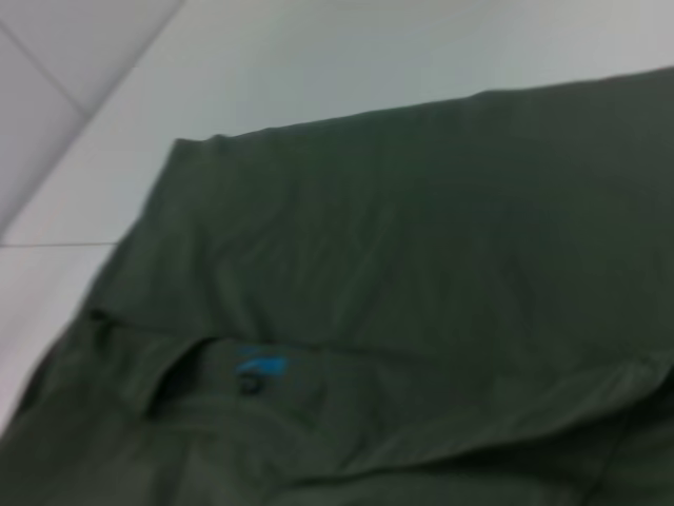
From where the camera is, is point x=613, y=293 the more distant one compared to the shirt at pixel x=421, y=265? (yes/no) no
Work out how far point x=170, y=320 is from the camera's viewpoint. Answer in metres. 0.516 m
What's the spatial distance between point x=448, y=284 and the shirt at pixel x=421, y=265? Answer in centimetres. 2.9 cm
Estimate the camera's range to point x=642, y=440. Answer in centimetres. 28.6 cm
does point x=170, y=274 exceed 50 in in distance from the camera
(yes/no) no
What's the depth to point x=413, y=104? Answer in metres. 0.561 m
